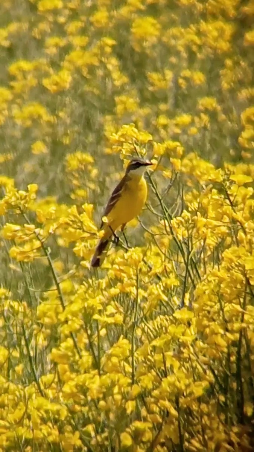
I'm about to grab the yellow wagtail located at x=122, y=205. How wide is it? ~0.04 metres
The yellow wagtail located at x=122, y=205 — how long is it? ~0.16 metres
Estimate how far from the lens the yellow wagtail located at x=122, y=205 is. ~1.65 metres
